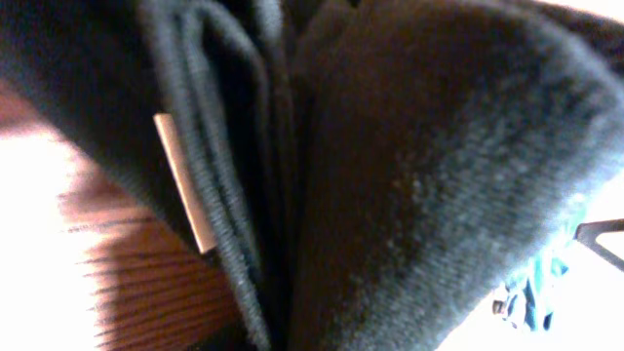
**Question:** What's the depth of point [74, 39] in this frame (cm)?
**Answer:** About 9.4 centimetres.

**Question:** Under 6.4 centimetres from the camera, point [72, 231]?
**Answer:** No.

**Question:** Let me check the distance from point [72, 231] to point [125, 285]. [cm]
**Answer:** About 2.7 centimetres.

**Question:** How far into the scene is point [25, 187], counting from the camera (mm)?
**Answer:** About 90 millimetres.

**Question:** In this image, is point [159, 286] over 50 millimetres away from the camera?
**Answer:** Yes.

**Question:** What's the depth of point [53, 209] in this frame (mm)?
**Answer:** About 95 millimetres.

